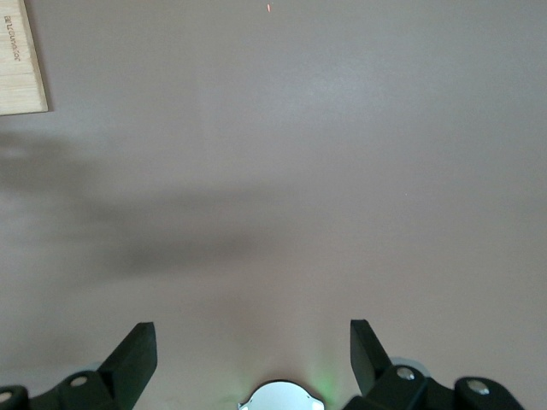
Which of the spot at (x=167, y=90) and the spot at (x=246, y=371) is the camera farther from?
=> The spot at (x=246, y=371).
What distance separates the spot at (x=125, y=355) from the spot at (x=167, y=90), in inches? No need to be exact. Spell it out.
=> Twenty-two inches.
Compute the depth of the spot at (x=485, y=347) in camera coordinates. (in inches) No need to be exact. Spell it out.
=> Twenty-seven inches.
Is it more than 40 inches from the camera to the spot at (x=147, y=67)? Reply YES or NO.
=> NO.
Give me the depth of the spot at (x=399, y=228). (in inches) No need to be exact. Spell it out.
=> Twenty-five inches.
